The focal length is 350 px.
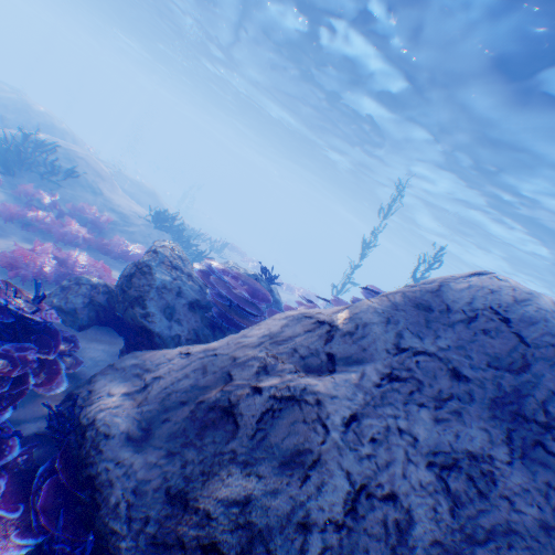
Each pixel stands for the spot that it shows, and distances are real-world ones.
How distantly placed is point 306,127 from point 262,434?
27.7 m

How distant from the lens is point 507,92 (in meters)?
11.3

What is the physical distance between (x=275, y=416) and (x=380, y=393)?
1.01 meters

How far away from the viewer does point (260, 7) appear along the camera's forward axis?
49.7 ft

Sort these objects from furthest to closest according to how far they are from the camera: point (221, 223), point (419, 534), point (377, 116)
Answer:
point (221, 223), point (377, 116), point (419, 534)

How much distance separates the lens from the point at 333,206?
5908cm

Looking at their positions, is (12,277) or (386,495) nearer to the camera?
(386,495)

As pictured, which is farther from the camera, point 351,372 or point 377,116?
point 377,116

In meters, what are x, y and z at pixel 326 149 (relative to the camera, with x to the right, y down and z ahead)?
(4.07, -10.89, 29.82)

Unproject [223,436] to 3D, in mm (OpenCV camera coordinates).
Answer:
(-517, 1498, 3366)

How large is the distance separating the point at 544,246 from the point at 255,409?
78.0 ft

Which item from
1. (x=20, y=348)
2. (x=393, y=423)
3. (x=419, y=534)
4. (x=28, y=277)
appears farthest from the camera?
(x=28, y=277)

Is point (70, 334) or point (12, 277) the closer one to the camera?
point (70, 334)

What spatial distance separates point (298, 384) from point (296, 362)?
0.50 meters

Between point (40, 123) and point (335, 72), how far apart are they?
15955 mm

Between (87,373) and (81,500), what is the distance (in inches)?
74.6

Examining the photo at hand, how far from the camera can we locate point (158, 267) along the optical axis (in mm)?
5385

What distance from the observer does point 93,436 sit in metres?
3.52

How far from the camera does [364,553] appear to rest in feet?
8.82

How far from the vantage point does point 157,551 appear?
2840mm

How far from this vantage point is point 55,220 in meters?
9.90

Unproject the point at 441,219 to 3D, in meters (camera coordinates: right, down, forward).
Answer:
(12.90, -4.65, 28.20)

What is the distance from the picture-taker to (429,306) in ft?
13.4
